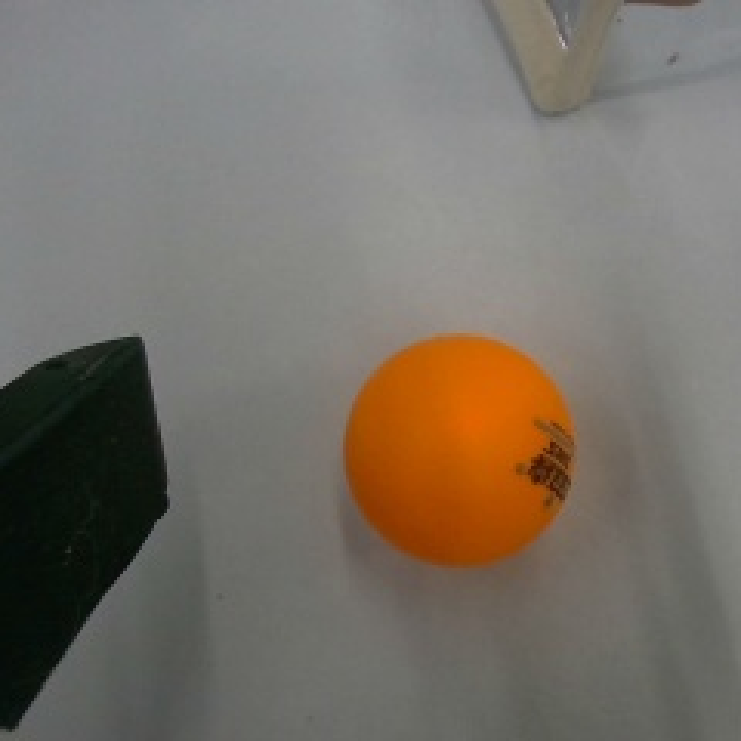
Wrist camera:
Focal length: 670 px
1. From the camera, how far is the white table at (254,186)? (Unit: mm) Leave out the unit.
157
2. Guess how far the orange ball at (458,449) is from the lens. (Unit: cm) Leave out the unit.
10.2
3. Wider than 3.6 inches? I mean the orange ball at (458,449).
no
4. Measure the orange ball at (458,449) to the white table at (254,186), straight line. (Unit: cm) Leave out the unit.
9.0
